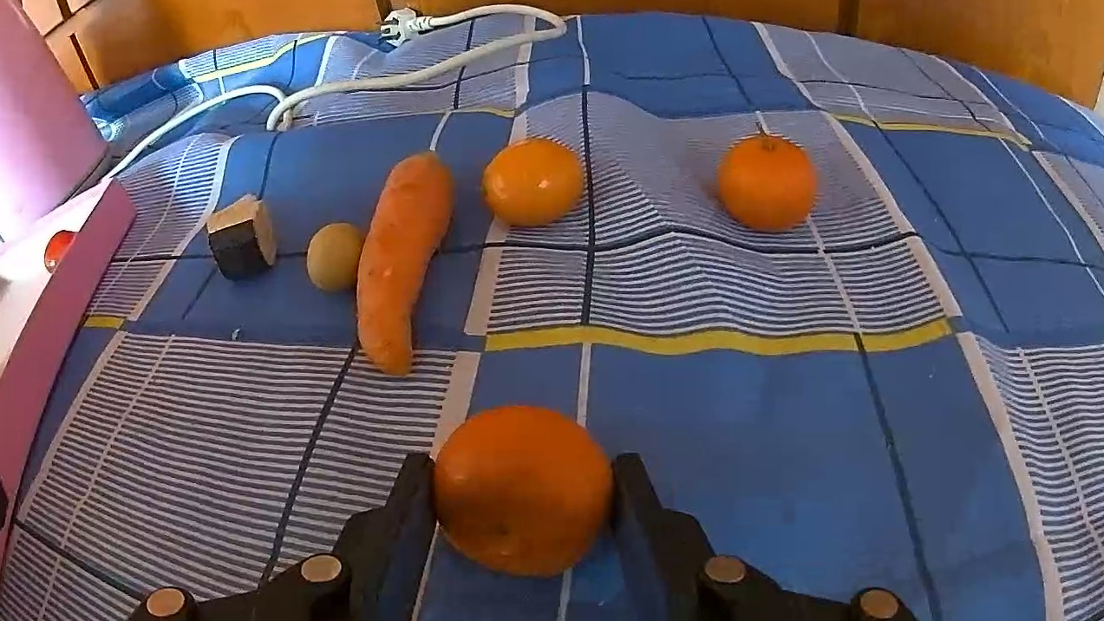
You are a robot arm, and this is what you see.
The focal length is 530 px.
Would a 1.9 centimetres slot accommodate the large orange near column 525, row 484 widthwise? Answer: no
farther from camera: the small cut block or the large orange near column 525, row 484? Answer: the small cut block
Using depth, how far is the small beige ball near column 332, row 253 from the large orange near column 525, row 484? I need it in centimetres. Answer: 12.6 centimetres
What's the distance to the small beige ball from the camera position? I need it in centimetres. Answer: 18.9 centimetres
